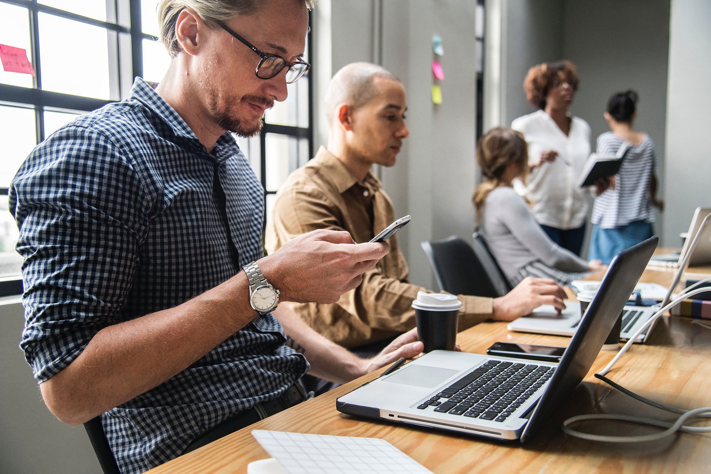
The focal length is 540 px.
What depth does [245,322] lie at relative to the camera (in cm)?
85

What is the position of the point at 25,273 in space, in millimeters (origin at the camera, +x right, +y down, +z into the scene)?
(-468, 52, 771)

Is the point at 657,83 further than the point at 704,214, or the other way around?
the point at 657,83

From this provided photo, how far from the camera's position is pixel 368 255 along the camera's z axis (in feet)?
2.95

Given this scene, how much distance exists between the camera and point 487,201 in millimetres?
2795

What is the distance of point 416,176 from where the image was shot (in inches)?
129

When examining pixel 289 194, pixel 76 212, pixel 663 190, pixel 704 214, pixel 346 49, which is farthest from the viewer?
pixel 663 190

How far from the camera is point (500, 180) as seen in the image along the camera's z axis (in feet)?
9.57

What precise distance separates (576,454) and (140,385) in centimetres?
60

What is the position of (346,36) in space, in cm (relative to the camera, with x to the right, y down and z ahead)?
(-5, -100, 271)

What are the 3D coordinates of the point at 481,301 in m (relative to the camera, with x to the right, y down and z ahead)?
(0.34, 0.18, 1.48)

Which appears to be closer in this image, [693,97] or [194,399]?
[194,399]

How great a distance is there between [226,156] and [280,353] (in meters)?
0.44

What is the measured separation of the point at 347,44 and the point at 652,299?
6.10 ft

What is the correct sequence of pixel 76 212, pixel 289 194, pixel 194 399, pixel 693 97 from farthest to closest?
pixel 693 97 → pixel 289 194 → pixel 194 399 → pixel 76 212

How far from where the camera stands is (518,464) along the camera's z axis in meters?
0.62

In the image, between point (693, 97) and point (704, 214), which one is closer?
point (704, 214)

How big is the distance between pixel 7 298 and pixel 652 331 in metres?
1.68

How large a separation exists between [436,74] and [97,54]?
2.09m

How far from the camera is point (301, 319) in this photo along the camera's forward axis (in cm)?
139

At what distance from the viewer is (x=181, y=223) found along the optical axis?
978 mm

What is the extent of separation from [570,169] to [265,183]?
2507 millimetres

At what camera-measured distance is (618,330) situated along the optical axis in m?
1.13
